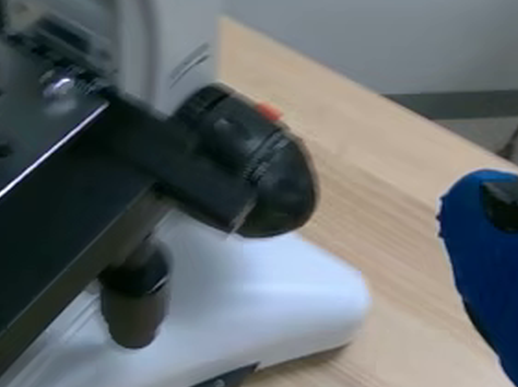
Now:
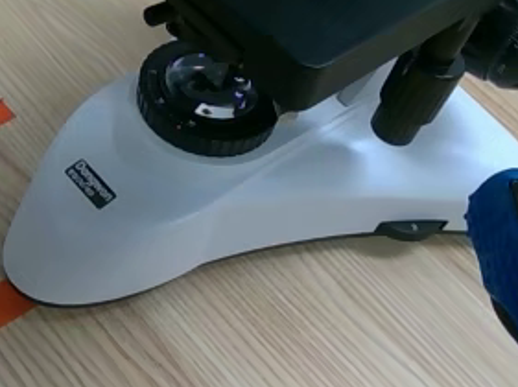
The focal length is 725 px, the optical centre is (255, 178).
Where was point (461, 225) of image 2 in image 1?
[277, 358]
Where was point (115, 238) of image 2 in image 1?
out of view
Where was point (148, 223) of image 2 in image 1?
out of view
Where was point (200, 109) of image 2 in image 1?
out of view
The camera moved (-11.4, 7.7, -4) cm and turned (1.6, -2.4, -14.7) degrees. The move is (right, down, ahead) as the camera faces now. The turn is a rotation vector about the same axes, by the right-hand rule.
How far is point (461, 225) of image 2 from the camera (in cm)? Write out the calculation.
Match in image 1: (277, 358)
Lens distortion: small
Without the rotation = (277, 358) rotated by (-1.6, 2.4, 14.7) degrees = (258, 383)
Shift in x = 258 - 461 = -203 px
Pixels from centre = 258 - 255 = 3 px
Depth = (focal length * move right - pixels from centre * move ahead) / shift = (725 * (-11.4) - 3 * (-4)) / (-203) = (-8265 - (-12)) / (-203) = -8253 / (-203) = 40.7 cm
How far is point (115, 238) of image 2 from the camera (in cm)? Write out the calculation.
Match in image 1: out of view, so can't triangulate
Depth ≈ 30.1 cm
